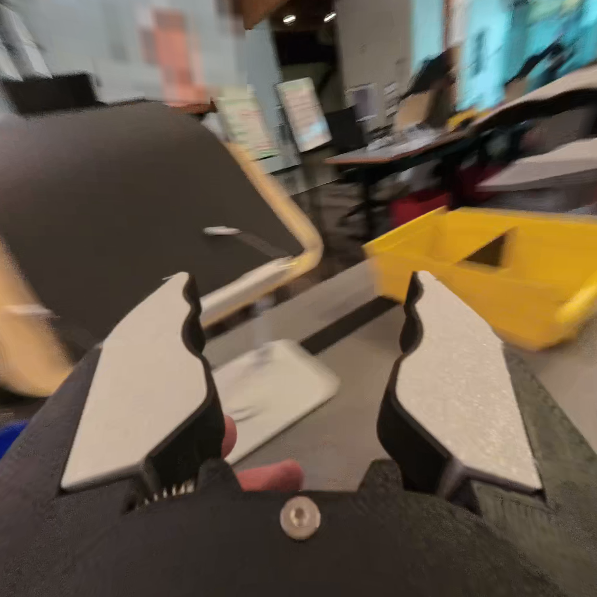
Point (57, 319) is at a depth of 288 mm.
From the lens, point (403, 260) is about 504 mm away.
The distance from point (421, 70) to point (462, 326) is 2664 mm.
